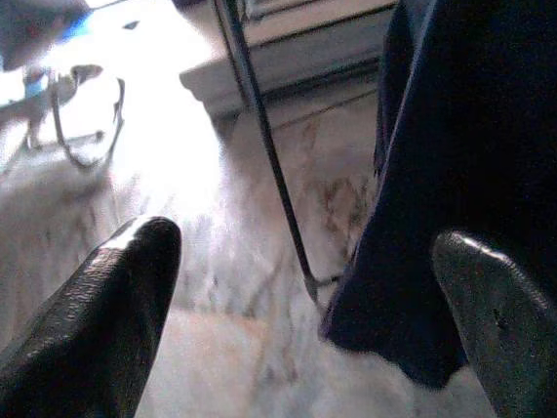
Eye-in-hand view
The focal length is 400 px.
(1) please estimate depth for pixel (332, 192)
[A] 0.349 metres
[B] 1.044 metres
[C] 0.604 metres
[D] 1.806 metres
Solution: B
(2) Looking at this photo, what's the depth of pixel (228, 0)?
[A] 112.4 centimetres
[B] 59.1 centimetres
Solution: B
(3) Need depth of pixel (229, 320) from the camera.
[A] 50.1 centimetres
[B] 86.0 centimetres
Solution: B
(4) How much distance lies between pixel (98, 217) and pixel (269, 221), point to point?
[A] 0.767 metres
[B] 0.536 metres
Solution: B
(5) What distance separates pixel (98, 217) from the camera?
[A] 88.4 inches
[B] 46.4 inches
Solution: B
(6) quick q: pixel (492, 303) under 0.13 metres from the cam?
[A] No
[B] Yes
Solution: B
